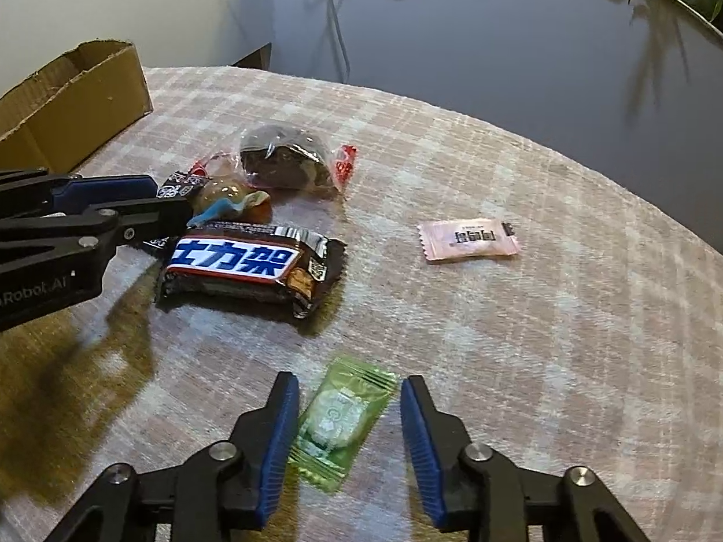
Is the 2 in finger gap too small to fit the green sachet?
no
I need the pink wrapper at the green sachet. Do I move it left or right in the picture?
left
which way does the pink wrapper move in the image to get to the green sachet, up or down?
down
